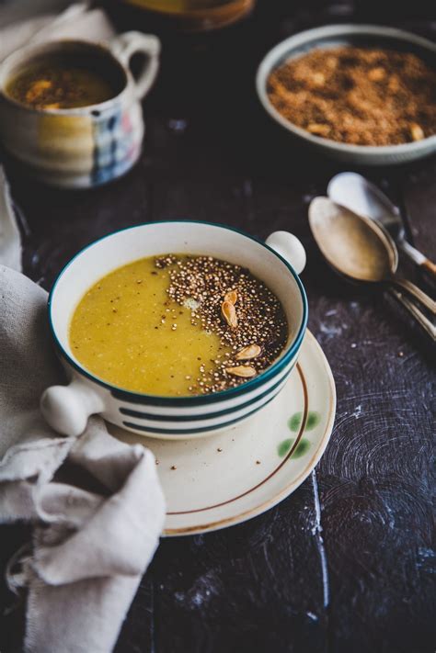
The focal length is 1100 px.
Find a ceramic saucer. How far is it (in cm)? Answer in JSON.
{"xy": [248, 453], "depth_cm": 54.0}
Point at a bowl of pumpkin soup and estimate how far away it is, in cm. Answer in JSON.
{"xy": [175, 329], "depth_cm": 55.5}
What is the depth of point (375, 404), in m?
0.593
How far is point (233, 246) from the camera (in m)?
0.590
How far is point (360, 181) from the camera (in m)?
0.723
